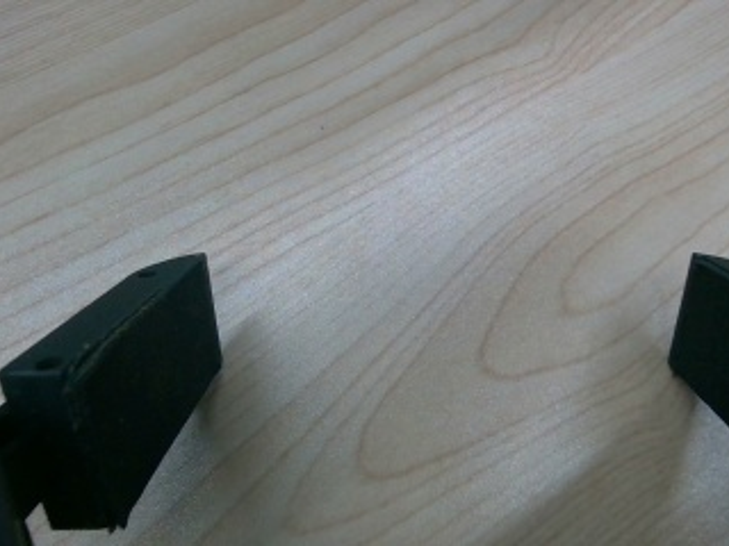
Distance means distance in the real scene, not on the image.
Question: Point x=269, y=189 from point x=351, y=371, distance? Roughly is fine. Spell it out.
Answer: Five centimetres

Question: Tell me the distance from the camera to point x=579, y=360. Roughly is fine. Spell it out.
Answer: Ten centimetres

Question: What's the distance from my viewpoint to point x=351, y=371? Roughly is fine. Spell it out.
Answer: Ten centimetres

Question: Say the depth of point x=12, y=337. Roughly is fine. Spell it out.
Answer: Eleven centimetres

Question: Tell me which of point x=661, y=419 and point x=269, y=189 sits nearer to the lens.
Answer: Point x=661, y=419

Question: Compare the depth of point x=481, y=369 and point x=256, y=169. Which is farther?
Answer: Point x=256, y=169

